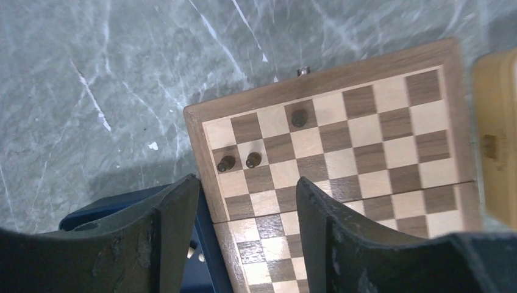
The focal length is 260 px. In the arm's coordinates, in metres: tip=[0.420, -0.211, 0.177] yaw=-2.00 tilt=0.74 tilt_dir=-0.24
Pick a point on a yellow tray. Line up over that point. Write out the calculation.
Yellow tray: at (494, 74)
Going straight down, the gripper lands at: (274, 143)
Offset right in the picture ≈ 0.200 m
Offset up in the picture ≈ 0.072 m
Picture right, in the arm's axes = (cos(yaw), sin(yaw)) = (cos(-2.00), sin(-2.00)) = (-0.416, -0.909)
Picture up, in the arm's axes = (-sin(yaw), cos(yaw)) = (0.909, -0.416)
Move = offset right × picture right + offset up × picture up = 0.200 × (-0.416, -0.909) + 0.072 × (0.909, -0.416) = (-0.018, -0.212) m
Goal = tip + move = (0.420, -0.211) + (-0.018, -0.212) = (0.402, -0.423) m
Distance to move = √((-0.018)² + (-0.212)²) = 0.213 m
Lined up to begin with (within 0.02 m)? 0.213 ≥ 0.02, so no
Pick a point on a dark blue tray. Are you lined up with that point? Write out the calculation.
Dark blue tray: at (200, 273)
Going straight down, the gripper lands at: (274, 143)
Offset right in the picture ≈ -0.103 m
Offset up in the picture ≈ -0.190 m
Picture right, in the arm's axes = (cos(yaw), sin(yaw)) = (cos(-2.00), sin(-2.00)) = (-0.416, -0.909)
Picture up, in the arm's axes = (-sin(yaw), cos(yaw)) = (0.909, -0.416)
Move = offset right × picture right + offset up × picture up = -0.103 × (-0.416, -0.909) + (-0.190) × (0.909, -0.416) = (-0.130, 0.173) m
Goal = tip + move = (0.420, -0.211) + (-0.130, 0.173) = (0.290, -0.038) m
Distance to move = √((-0.130)² + 0.173²) = 0.216 m
Lined up (within 0.02 m)? 0.216 ≥ 0.02, so no
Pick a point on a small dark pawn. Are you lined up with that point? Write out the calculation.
Small dark pawn: at (227, 163)
Going straight down, the gripper lands at: (274, 143)
Offset right in the picture ≈ -0.050 m
Offset up in the picture ≈ -0.022 m
Picture right, in the arm's axes = (cos(yaw), sin(yaw)) = (cos(-2.00), sin(-2.00)) = (-0.416, -0.909)
Picture up, in the arm's axes = (-sin(yaw), cos(yaw)) = (0.909, -0.416)
Move = offset right × picture right + offset up × picture up = -0.050 × (-0.416, -0.909) + (-0.022) × (0.909, -0.416) = (0.001, 0.055) m
Goal = tip + move = (0.420, -0.211) + (0.001, 0.055) = (0.421, -0.156) m
Distance to move = √(0.001² + 0.055²) = 0.055 m
Lined up (within 0.02 m)? 0.055 ≥ 0.02, so no
